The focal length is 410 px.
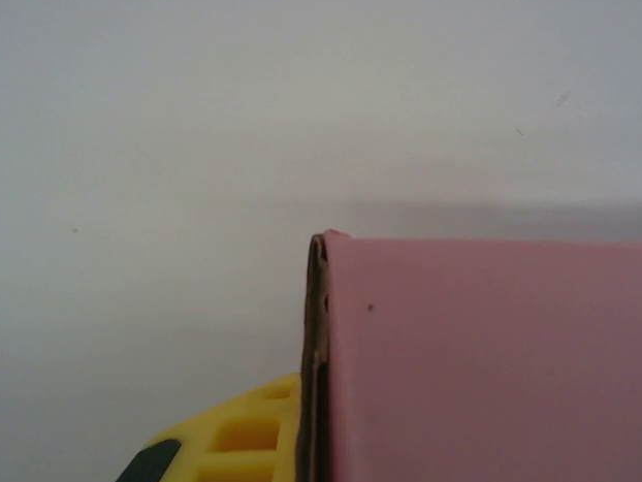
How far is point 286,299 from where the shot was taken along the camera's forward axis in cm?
16.0

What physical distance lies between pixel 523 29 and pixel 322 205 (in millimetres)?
185

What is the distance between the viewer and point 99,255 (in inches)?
6.86

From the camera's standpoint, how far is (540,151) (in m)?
0.20

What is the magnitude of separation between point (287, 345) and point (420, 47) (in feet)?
0.65

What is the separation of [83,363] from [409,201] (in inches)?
5.81

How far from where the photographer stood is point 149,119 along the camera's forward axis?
0.724 ft

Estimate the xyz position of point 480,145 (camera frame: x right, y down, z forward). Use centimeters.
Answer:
(7.9, -4.8, 20.0)

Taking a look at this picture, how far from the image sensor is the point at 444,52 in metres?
0.24

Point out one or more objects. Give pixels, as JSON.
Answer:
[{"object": "paper box", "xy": [488, 366]}]

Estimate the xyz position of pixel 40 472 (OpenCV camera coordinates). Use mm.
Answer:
(-91, 75, 130)

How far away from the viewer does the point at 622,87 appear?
0.22 m

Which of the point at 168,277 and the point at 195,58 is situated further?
the point at 195,58

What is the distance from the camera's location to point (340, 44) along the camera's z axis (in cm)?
25.1

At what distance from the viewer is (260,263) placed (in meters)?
0.17

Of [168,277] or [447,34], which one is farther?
[447,34]

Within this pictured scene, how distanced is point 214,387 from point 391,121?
0.15 m

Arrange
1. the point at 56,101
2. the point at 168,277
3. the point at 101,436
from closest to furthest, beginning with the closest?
1. the point at 101,436
2. the point at 168,277
3. the point at 56,101
